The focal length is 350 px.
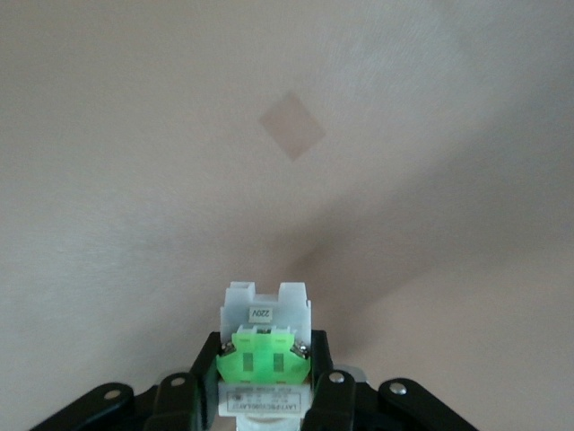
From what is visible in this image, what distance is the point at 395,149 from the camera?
7.25 inches

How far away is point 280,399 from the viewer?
136mm

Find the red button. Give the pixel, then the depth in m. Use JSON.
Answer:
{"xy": [265, 349], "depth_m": 0.137}

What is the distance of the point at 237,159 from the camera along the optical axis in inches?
7.37

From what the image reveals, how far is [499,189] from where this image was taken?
18.6cm

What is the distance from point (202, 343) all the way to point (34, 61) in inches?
7.04

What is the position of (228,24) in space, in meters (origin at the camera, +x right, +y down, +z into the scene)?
(-0.031, -0.099, 0.176)

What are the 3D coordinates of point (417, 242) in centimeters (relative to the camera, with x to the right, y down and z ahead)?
(7.1, 1.3, 19.2)

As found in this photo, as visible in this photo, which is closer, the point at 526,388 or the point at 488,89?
the point at 488,89

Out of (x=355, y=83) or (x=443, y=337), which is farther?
(x=443, y=337)

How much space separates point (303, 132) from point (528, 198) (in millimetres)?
127

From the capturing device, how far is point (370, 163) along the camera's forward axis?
7.31 inches

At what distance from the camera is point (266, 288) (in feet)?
0.65

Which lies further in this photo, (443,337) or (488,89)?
(443,337)

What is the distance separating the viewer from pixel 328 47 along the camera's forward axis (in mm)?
176

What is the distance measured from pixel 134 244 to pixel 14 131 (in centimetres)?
8.8

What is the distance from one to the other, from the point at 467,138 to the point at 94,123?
0.20m

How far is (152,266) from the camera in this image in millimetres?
199
